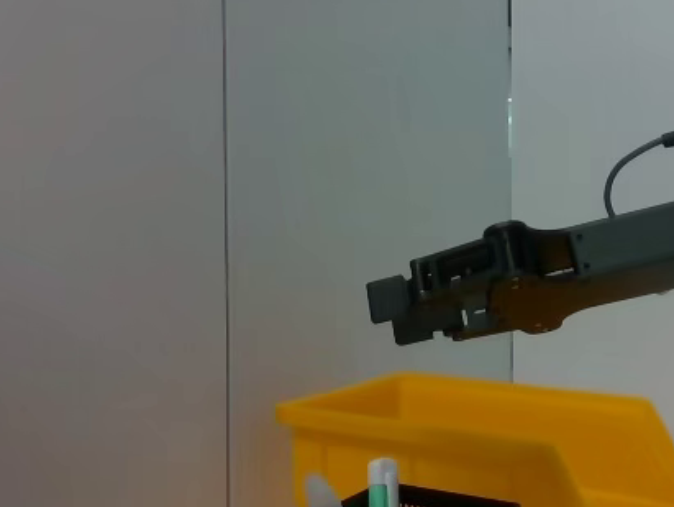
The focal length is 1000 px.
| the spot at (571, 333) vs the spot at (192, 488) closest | spot at (192, 488) |
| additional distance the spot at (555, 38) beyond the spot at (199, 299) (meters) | 0.331 |
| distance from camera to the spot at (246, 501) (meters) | 0.651 |
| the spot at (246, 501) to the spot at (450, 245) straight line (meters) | 0.311 |
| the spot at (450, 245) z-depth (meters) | 0.864 |
